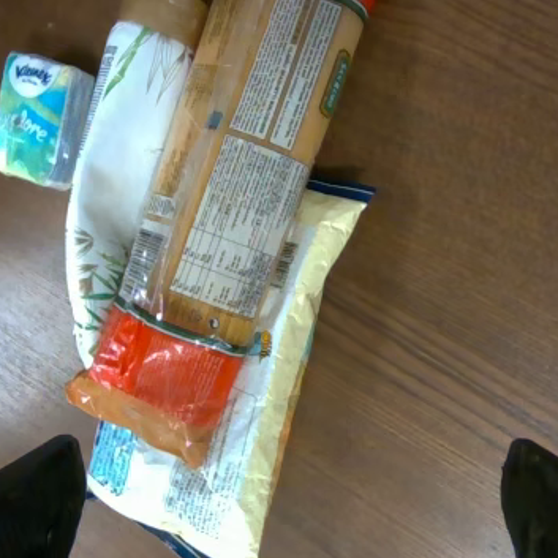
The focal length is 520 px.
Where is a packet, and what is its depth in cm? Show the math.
Position in the image: (45, 87)
Endpoints: (25, 178), (51, 61)
Size in pixels = √((51 - 25)² + (178 - 61)²) = 120 px
True size ≈ 7.4 cm
Distance = focal length × true size / size in pixels = 520 × 7.4 / 120 = 32.1 cm
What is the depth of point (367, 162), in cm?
28.3
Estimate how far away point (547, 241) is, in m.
0.257
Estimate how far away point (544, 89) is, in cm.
25.4
